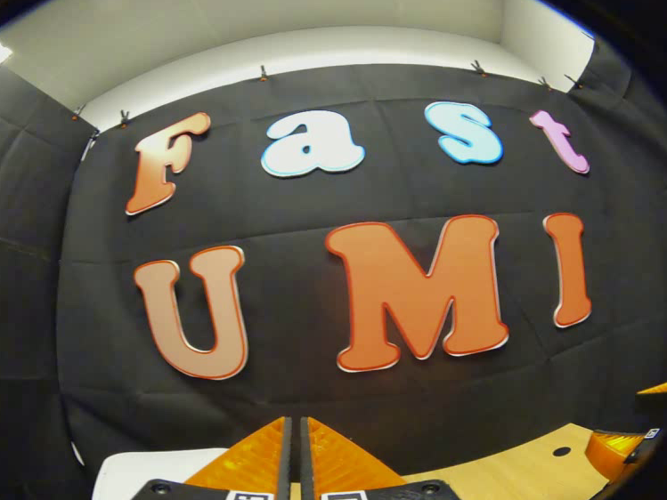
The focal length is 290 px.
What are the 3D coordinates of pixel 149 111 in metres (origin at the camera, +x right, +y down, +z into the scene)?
(-0.686, -0.654, 0.830)

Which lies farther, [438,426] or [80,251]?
[80,251]

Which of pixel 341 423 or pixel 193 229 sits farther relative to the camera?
pixel 193 229

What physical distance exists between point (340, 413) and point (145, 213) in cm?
78.5

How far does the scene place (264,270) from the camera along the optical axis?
60.6 cm

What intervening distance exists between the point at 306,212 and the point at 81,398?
2.866 ft

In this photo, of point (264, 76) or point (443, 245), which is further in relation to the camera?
point (264, 76)

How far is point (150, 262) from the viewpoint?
0.64 metres

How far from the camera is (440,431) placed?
0.50m

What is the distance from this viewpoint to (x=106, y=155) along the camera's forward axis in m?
0.76

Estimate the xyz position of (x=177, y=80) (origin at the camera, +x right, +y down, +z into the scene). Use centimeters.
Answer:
(-64.4, -90.1, 92.9)

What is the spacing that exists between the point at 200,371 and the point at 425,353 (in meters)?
0.51

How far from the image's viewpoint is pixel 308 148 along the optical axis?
27.50 inches

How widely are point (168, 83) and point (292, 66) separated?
1.916 feet

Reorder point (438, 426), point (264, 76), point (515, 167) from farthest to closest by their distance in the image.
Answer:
point (264, 76), point (515, 167), point (438, 426)

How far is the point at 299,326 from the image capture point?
1.872 ft

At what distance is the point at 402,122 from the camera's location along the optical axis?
68.4 centimetres

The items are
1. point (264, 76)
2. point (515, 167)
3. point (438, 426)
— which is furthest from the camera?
point (264, 76)

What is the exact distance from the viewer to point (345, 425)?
515mm

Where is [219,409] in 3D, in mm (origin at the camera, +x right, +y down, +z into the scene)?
(-265, 437, 546)

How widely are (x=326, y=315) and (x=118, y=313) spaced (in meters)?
0.57

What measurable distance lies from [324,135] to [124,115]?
0.95 m

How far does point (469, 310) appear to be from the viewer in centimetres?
54.1
